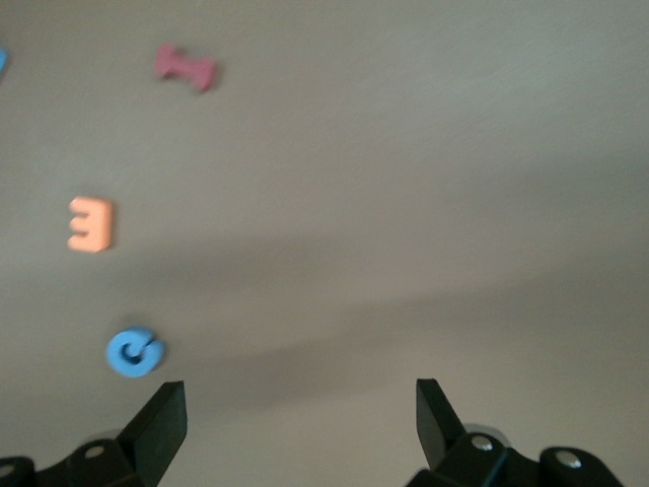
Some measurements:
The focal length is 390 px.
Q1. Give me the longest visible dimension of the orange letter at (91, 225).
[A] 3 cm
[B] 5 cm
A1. A

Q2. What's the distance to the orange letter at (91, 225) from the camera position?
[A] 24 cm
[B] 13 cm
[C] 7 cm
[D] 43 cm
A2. A

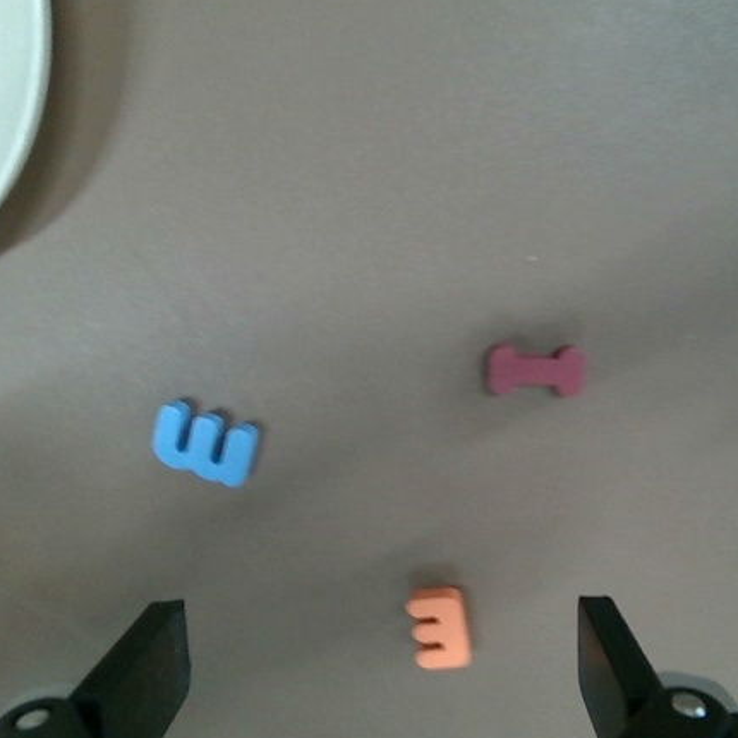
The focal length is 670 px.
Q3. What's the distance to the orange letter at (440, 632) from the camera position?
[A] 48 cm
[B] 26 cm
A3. B

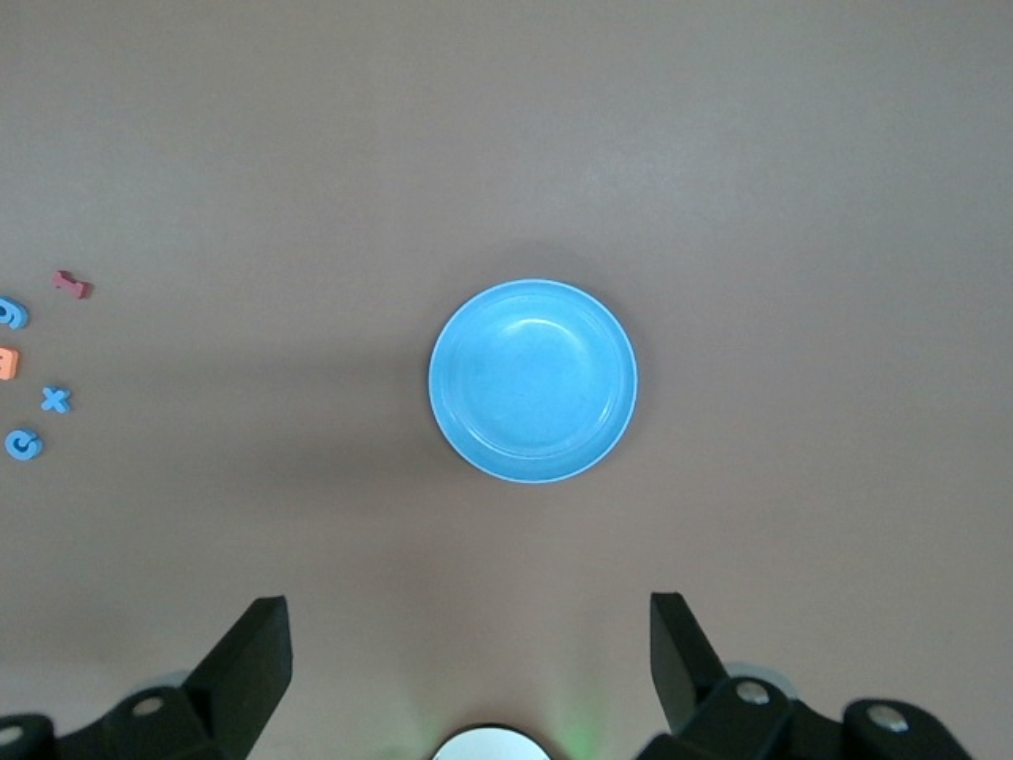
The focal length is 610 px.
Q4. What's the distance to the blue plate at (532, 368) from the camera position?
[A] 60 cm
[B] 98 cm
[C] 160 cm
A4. A

